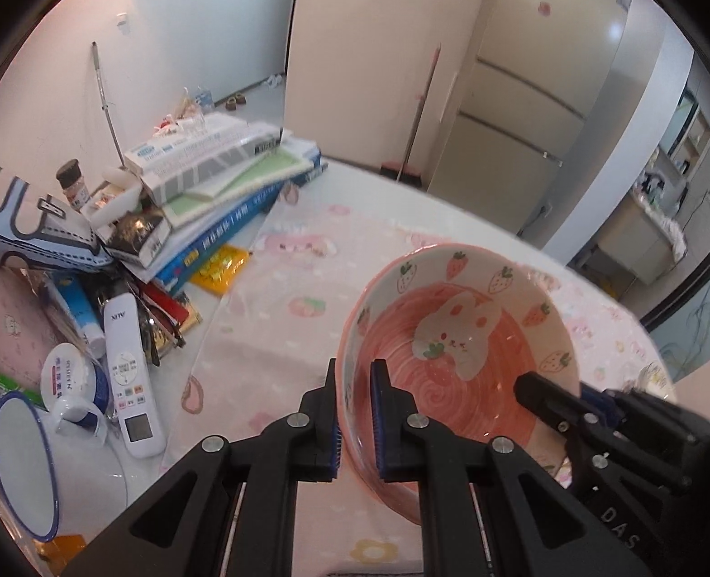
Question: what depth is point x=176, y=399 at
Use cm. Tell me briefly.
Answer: 18.2 centimetres or so.

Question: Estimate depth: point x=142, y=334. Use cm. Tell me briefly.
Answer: That's 18.8 centimetres.

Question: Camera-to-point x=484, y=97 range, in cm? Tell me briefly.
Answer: It's roughly 78.0 centimetres from the lens.

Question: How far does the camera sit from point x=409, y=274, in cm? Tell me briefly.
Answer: It's 11.6 centimetres away.

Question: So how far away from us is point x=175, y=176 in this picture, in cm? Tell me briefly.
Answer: Depth: 23.2 centimetres.

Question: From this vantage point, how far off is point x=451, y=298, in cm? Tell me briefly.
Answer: It's roughly 14.1 centimetres from the lens.

